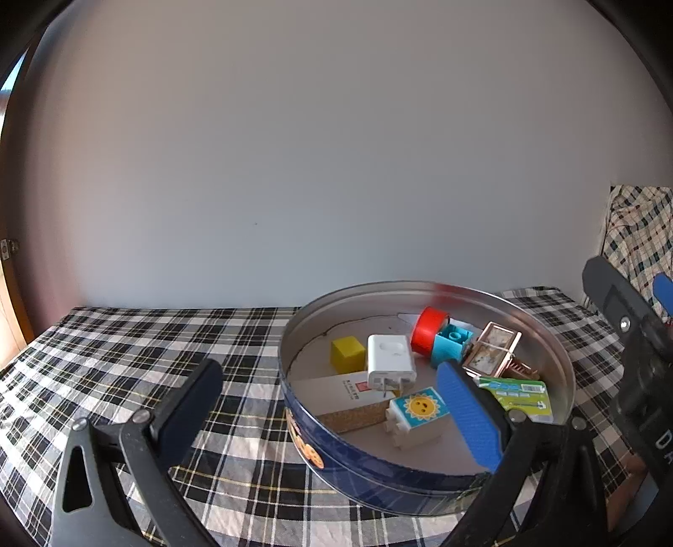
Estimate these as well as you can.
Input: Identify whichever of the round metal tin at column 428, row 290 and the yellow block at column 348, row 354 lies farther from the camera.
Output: the round metal tin
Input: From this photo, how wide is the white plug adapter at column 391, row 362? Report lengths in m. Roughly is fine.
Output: approximately 0.04m
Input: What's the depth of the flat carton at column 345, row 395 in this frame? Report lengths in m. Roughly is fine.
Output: approximately 0.18m
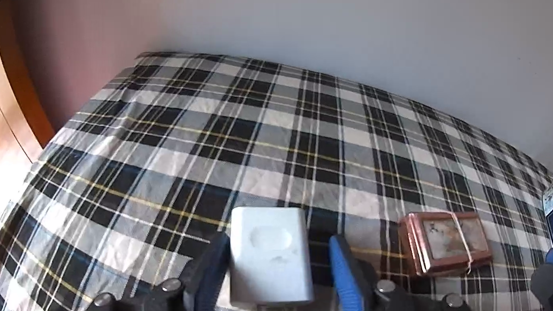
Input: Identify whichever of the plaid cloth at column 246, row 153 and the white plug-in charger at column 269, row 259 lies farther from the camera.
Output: the plaid cloth
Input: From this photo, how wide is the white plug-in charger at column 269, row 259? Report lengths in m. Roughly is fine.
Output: approximately 0.04m
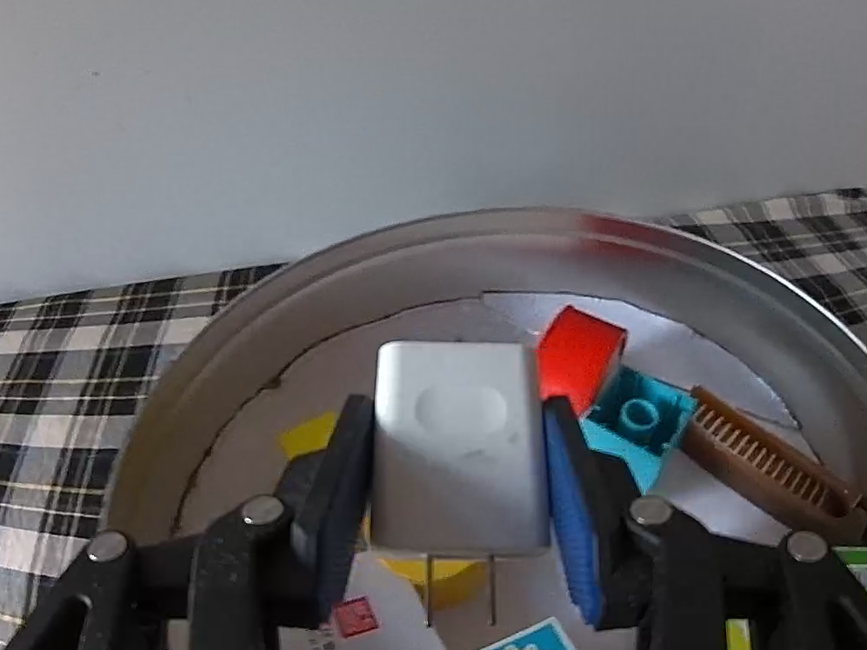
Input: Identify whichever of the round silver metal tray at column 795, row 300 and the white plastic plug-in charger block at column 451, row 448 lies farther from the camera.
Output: the round silver metal tray
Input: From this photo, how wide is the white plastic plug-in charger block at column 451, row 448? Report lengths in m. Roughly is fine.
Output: approximately 0.03m
